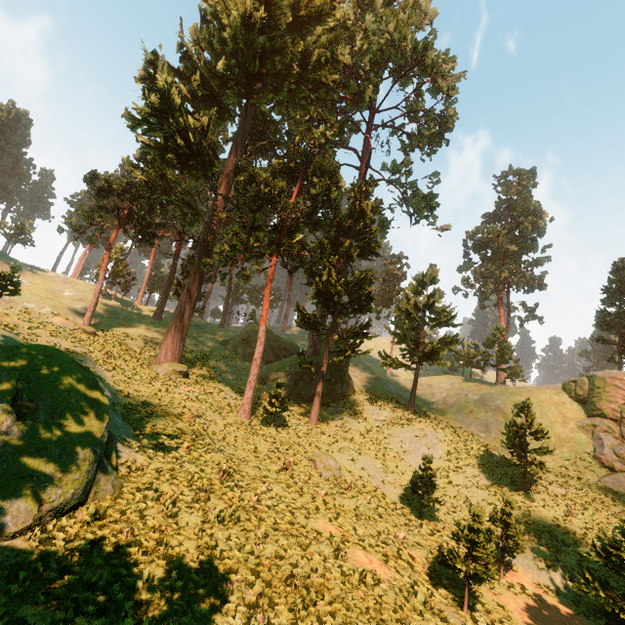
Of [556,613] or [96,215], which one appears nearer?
[556,613]

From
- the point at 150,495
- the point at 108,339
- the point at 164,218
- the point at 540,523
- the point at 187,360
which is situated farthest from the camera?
the point at 164,218

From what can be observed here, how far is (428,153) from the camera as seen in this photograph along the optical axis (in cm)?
4278

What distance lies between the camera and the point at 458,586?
42.1ft

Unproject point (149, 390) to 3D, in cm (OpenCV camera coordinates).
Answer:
(-1153, 550, 2216)

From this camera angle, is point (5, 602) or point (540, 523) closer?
point (5, 602)

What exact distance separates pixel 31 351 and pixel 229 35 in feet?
97.3

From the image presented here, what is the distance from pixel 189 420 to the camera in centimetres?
1880

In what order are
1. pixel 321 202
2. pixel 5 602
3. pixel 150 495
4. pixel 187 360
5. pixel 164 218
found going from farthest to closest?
pixel 164 218, pixel 187 360, pixel 321 202, pixel 150 495, pixel 5 602

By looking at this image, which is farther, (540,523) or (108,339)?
(108,339)

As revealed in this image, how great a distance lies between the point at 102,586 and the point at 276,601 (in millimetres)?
4833

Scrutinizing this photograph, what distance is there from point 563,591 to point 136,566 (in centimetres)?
1862

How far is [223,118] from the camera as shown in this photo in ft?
112

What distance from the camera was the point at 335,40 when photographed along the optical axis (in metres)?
30.7

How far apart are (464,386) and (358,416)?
2155cm

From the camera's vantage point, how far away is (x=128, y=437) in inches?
572

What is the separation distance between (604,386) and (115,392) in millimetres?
42383

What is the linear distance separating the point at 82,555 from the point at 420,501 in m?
16.7

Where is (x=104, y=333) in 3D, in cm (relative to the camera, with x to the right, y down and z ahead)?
(-2120, 214, 3178)

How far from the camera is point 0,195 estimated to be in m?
71.8

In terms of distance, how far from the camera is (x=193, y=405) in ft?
70.2

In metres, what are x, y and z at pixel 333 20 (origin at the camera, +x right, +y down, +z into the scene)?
(2.54, -35.30, 37.84)

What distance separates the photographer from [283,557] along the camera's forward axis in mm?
11227
